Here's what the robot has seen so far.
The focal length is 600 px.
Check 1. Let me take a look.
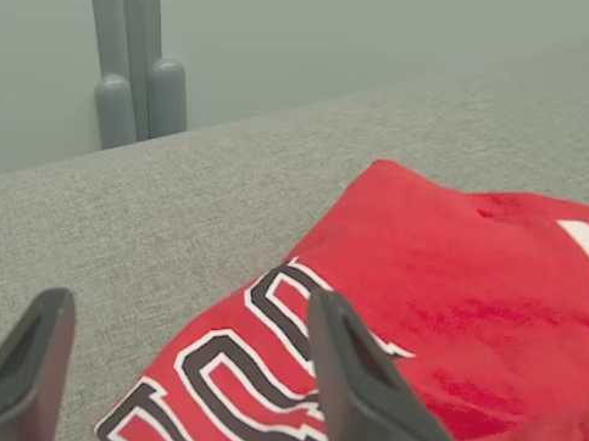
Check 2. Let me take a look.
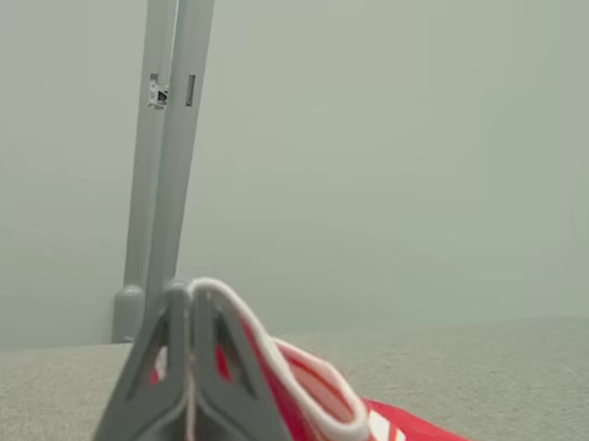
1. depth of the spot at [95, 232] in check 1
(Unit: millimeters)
Around 233 millimeters.
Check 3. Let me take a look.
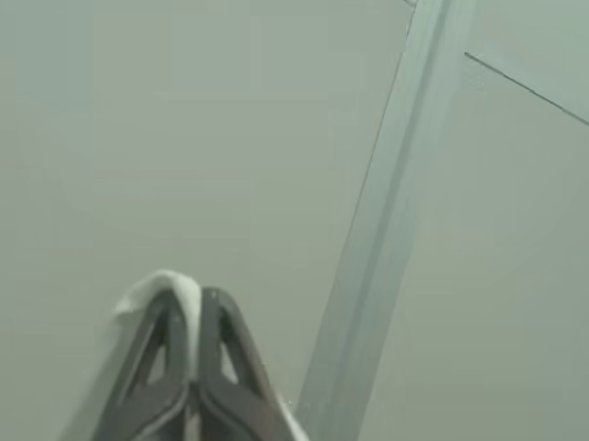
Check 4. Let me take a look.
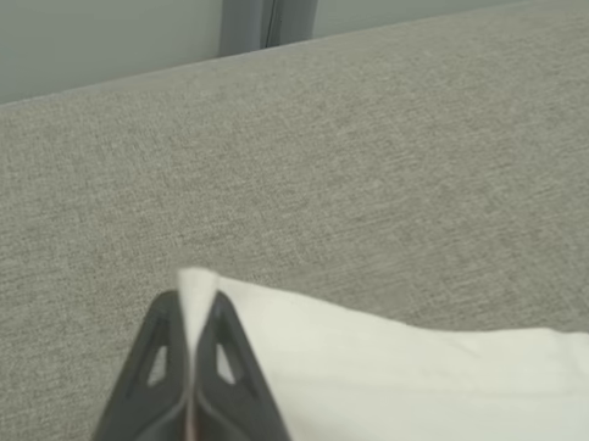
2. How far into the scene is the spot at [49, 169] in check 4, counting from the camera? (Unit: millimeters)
Around 192 millimeters.
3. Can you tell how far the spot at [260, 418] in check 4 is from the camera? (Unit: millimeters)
Around 78 millimeters.
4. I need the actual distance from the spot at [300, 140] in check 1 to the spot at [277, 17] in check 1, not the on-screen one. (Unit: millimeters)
Around 387 millimeters.
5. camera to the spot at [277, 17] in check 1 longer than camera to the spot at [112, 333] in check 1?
Yes.
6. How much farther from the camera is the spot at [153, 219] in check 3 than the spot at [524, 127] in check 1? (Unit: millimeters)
53 millimeters.
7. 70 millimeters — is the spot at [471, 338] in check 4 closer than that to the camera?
No.
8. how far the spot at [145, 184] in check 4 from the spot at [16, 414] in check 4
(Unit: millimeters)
Around 85 millimeters.
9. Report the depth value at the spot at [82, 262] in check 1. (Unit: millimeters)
Around 218 millimeters.
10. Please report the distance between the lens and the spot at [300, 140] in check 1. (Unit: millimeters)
Around 295 millimeters.
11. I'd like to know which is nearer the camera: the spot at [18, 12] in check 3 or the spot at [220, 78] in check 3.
The spot at [18, 12] in check 3.
